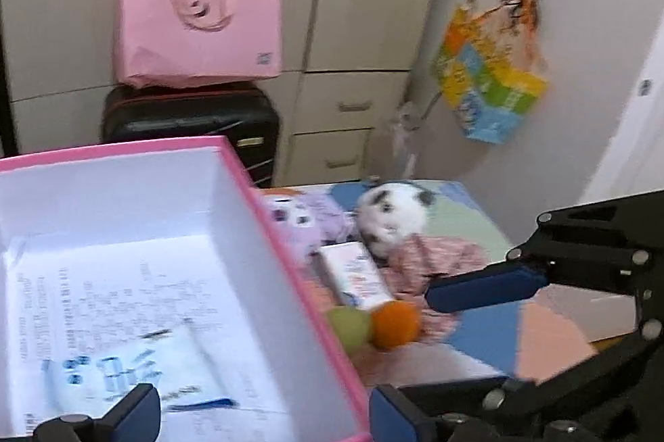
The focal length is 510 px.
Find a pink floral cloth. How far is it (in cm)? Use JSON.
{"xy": [424, 257], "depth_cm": 40.7}
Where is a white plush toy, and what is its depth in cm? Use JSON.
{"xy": [390, 211], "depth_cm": 44.7}
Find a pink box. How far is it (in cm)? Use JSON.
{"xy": [90, 244], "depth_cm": 44.1}
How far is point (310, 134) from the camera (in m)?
1.317
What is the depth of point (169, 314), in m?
0.405
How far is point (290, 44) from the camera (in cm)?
109.7
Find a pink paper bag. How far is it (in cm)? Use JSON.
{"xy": [199, 18], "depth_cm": 86.2}
